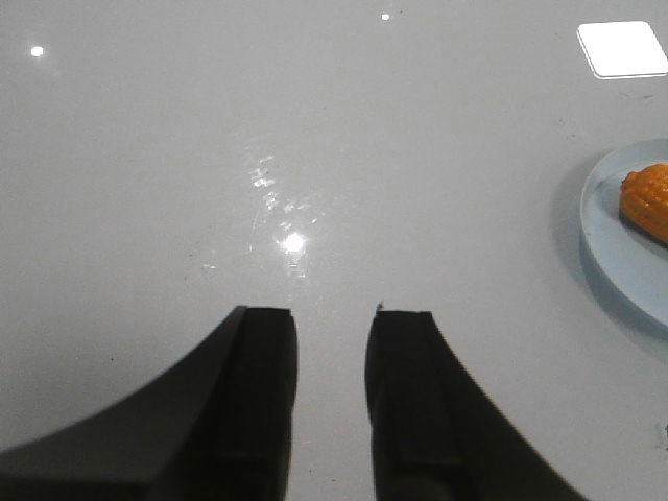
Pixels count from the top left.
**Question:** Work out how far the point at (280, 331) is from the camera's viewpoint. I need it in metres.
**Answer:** 0.107 meters

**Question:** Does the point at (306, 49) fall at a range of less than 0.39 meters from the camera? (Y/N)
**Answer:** N

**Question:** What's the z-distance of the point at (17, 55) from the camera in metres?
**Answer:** 0.543 meters

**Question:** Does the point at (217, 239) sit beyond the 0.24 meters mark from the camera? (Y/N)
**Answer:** Y

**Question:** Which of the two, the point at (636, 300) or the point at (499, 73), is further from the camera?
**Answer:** The point at (499, 73)

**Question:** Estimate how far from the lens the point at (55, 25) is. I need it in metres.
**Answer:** 0.567 meters

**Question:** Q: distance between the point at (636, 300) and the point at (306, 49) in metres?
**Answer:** 0.382 meters

